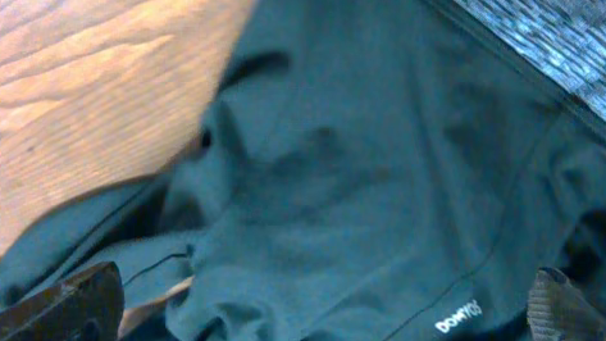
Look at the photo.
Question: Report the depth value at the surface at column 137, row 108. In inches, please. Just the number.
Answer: 10.4

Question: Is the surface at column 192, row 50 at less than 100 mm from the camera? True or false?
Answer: false

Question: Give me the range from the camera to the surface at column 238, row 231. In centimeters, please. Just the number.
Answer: 25.0

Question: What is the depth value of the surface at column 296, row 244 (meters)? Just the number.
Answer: 0.242

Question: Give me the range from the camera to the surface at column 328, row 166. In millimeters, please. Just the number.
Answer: 222

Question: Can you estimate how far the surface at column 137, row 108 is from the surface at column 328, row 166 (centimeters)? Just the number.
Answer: 13.1

